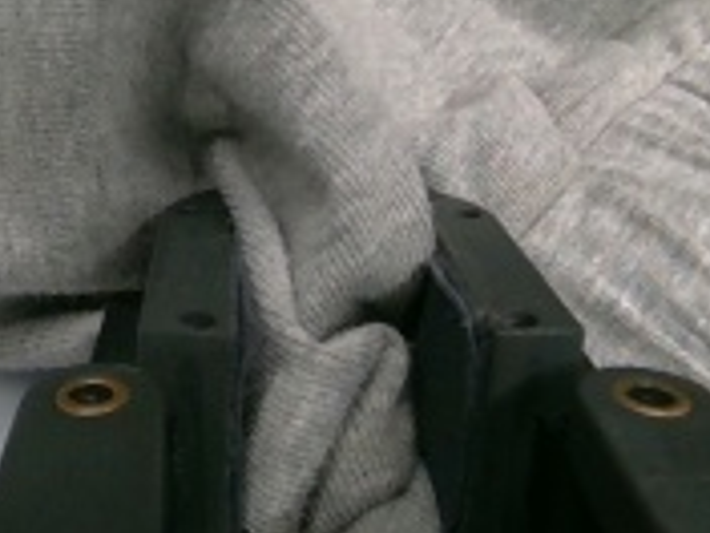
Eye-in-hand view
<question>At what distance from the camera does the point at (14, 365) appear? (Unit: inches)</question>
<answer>3.9 inches</answer>
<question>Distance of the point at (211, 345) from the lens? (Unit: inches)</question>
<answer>3.0 inches</answer>
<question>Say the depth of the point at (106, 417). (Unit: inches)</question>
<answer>2.7 inches</answer>
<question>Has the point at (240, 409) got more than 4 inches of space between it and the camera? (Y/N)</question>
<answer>N</answer>
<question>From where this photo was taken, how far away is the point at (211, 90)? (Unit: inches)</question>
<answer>3.7 inches</answer>
